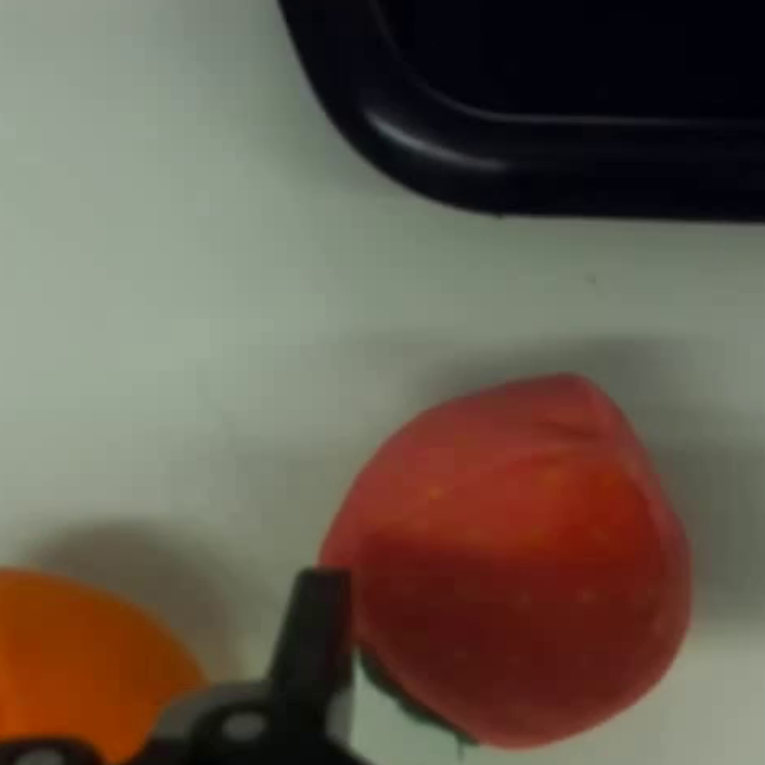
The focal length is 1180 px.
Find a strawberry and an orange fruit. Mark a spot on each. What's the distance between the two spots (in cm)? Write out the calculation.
Strawberry: pixel (525, 556), depth ≈ 15.9 cm
Orange fruit: pixel (20, 686), depth ≈ 17.4 cm
Difference in the image plane ≈ 7.6 cm
Depth difference = 17.4 - 15.9 = 1.5 cm
Total distance = √(difference in the image plane² + depth difference²) = √(7.6² + 1.5²) = 7.7 cm
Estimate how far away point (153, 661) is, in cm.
18.7
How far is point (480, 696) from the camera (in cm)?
16.4
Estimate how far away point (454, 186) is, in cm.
18.0
